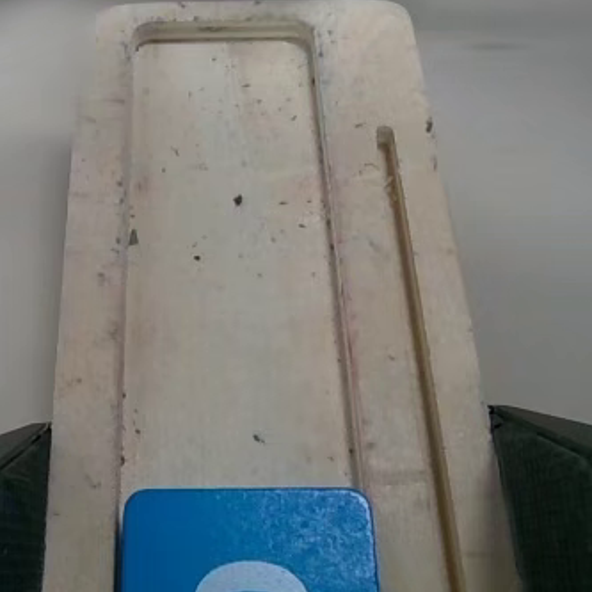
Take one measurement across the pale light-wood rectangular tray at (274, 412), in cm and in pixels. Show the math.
Real span ≈ 6.2 cm
Edge pixels: (54, 412), (486, 412)
Span in the image = 486 − 54 = 432 px
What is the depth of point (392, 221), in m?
0.115
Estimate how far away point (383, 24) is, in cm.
13.1
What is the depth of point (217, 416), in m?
0.102
